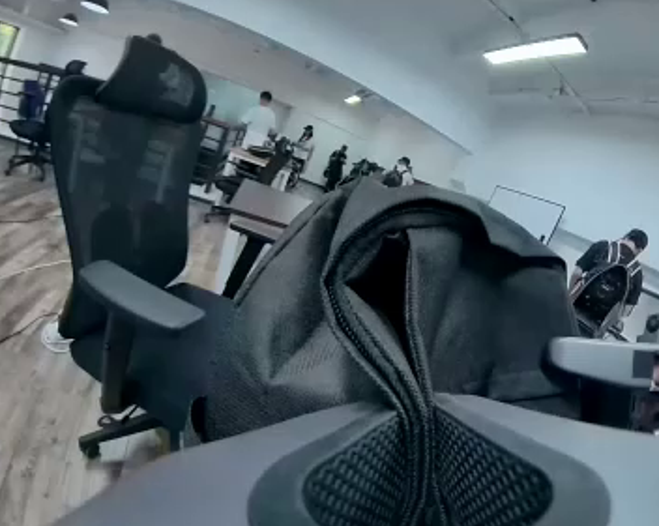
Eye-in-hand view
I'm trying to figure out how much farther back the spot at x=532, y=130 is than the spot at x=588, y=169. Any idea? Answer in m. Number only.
0.78

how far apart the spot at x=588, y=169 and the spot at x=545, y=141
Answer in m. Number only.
0.81

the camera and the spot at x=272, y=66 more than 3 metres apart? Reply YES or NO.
YES

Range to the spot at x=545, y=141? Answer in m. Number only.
2.86

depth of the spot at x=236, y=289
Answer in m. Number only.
1.06

